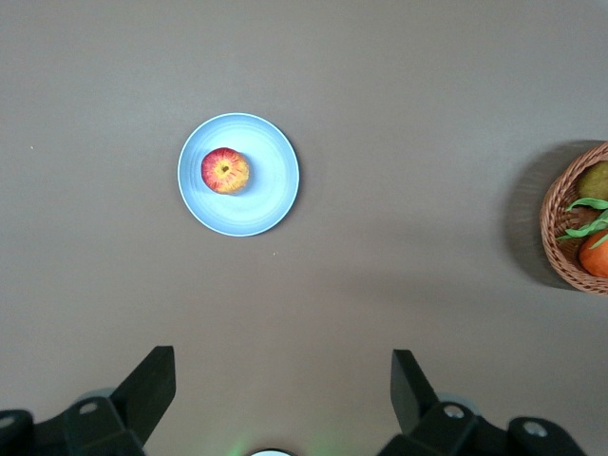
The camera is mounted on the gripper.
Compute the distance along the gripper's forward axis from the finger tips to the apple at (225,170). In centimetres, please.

41.2 centimetres

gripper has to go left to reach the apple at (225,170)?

yep

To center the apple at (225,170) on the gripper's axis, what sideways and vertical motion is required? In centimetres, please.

11.5 centimetres left, then 12.1 centimetres up

